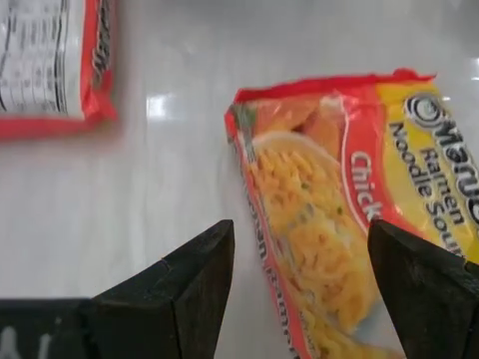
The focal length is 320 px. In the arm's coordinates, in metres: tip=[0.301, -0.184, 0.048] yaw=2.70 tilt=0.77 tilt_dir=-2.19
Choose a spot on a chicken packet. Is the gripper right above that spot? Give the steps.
Chicken packet: pixel (326, 199)
Where the gripper would land: (295, 246)
Offset right in the image ≈ 0.014 m
Offset up in the image ≈ 0.019 m
Image right, in the arm's axes = (cos(yaw), sin(yaw)) = (cos(2.70), sin(2.70)) = (-0.904, 0.427)
Image up, in the arm's axes = (-sin(yaw), cos(yaw)) = (-0.427, -0.904)
Move = offset right * image right + offset up * image up = 0.014 * (-0.904, 0.427) + 0.019 * (-0.427, -0.904) = (-0.021, -0.011) m
Target = tip + move = (0.301, -0.184) + (-0.021, -0.011) = (0.280, -0.195) m
Length of the move = sqrt((-0.021)^2 + (-0.011)^2) = 0.024 m
Lined up (within 0.02 m)? 0.024 >= 0.02, so no
